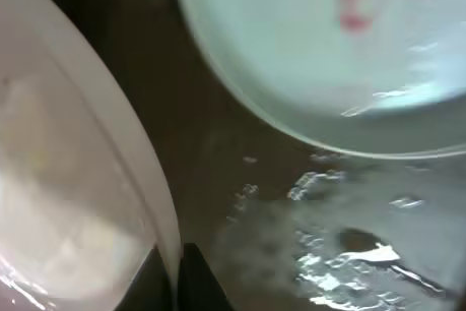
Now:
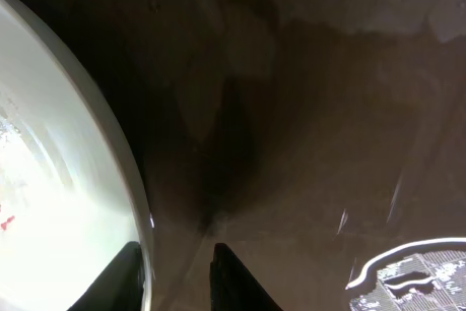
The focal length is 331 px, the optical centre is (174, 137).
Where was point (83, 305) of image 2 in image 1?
on the gripper
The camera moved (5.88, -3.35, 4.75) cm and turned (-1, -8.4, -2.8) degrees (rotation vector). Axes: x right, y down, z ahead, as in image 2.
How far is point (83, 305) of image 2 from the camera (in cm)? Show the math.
In image 1: it moves with the camera, so can't triangulate
Depth ≈ 6.0 cm
